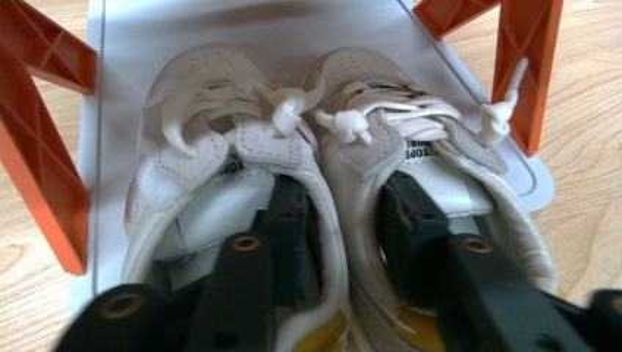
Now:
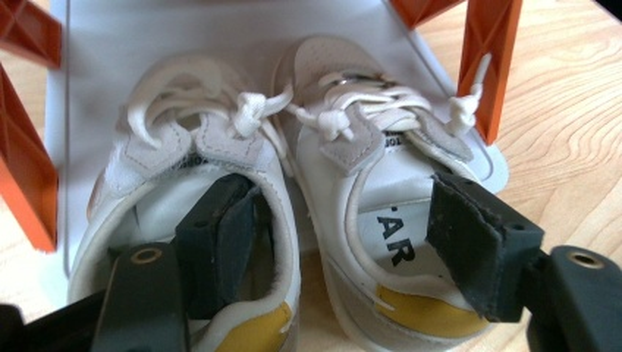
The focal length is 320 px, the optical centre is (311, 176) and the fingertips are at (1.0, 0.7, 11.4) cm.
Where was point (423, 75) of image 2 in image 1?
[453, 85]
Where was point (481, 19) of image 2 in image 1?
[516, 24]
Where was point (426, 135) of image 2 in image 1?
[453, 145]
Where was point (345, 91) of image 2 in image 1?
[369, 99]
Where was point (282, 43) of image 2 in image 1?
[308, 59]
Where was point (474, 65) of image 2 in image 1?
[509, 71]
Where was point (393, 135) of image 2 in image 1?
[420, 146]
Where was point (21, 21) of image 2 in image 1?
[58, 51]
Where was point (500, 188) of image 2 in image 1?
[547, 203]
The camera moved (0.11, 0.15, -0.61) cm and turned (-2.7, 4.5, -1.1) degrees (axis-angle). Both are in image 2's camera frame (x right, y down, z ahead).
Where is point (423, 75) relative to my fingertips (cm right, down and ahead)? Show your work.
Same point in image 1: (453, 85)
Lens distortion: small
Corrected for the turn = (453, 85) rotated by (2.7, -4.5, 1.1) degrees = (427, 74)
Disparity in x = 427 - 423 = 4 px, too small to triangulate
Depth ≈ 22.1 cm
Right of the camera = (x - centre x) · depth / focal length = (423 - 311) · 22.1 / 320 = 7.7 cm
Down from the camera = (y - centre y) · depth / focal length = (75 - 176) · 22.1 / 320 = -7.0 cm
From the fingertips = (right, down, depth) - fingertips = (7.7, -7.0, 22.1) - (1.0, 0.7, 11.4) = (6.7, -7.7, 10.7) cm
Between the fingers? no
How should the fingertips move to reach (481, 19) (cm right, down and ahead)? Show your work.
Same point in image 1: (516, 24)
Lens distortion: small
Corrected for the turn = (516, 24) rotated by (2.7, -4.5, 1.1) degrees = (489, 16)
Disparity in x = 489 - 481 = 8 px, too small to triangulate
Depth ≈ 18.0 cm
Right of the camera ≈ 9.7 cm
Down from the camera ≈ -8.9 cm
From the fingertips = (right, down, depth) - fingertips = (9.7, -8.9, 18.0) - (1.0, 0.7, 11.4) = (8.7, -9.6, 6.6) cm
Between the fingers? no
